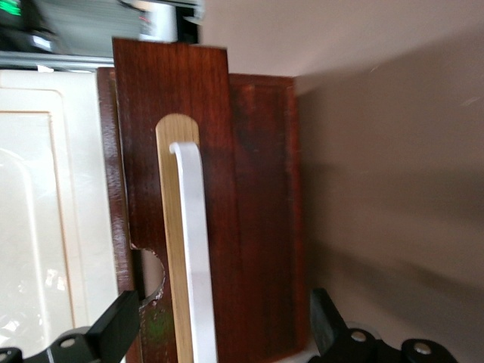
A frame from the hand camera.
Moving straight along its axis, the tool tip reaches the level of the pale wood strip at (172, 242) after 4.0 centimetres.
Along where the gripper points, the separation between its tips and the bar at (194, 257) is 2.1 centimetres.
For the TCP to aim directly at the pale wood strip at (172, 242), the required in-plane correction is 3.7 centimetres to the left and 0.7 centimetres up.
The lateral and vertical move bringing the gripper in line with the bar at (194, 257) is 1.9 centimetres to the left and 0.4 centimetres up.
